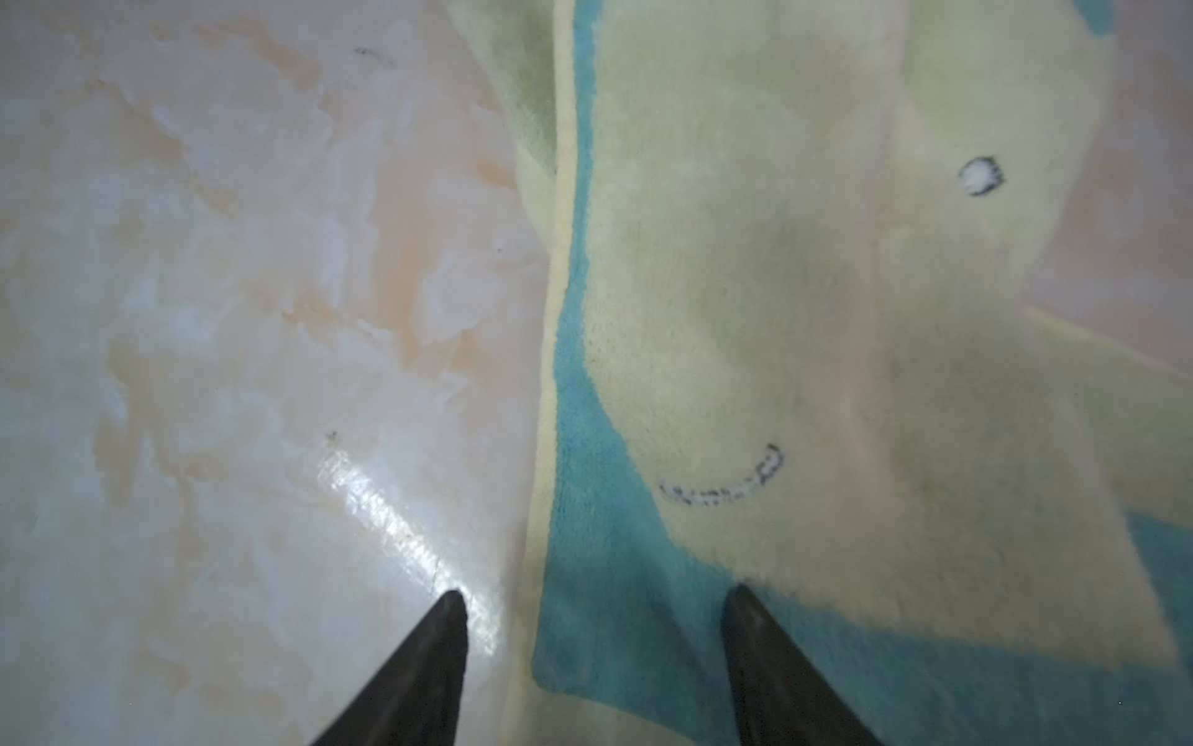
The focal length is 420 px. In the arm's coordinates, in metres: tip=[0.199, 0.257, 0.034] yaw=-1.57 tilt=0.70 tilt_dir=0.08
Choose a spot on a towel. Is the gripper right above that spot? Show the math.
Towel: at (801, 153)
Where the gripper would land: (592, 596)
Error right in the image: about 0.057 m
Error up in the image: about 0.104 m
Image right, in the arm's axes = (cos(yaw), sin(yaw)) = (cos(-1.57), sin(-1.57)) = (0.001, -1.000)
Image up, in the arm's axes = (-sin(yaw), cos(yaw)) = (1.000, 0.001)
Move = error right * image right + error up * image up = 0.057 * (0.001, -1.000) + 0.104 * (1.000, 0.001) = (0.104, -0.057) m
Target = tip + move = (0.199, 0.257) + (0.104, -0.057) = (0.303, 0.200) m
Distance to move = sqrt(0.104^2 + (-0.057)^2) = 0.119 m
Lined up (within 0.02 m)? 0.119 >= 0.02, so no
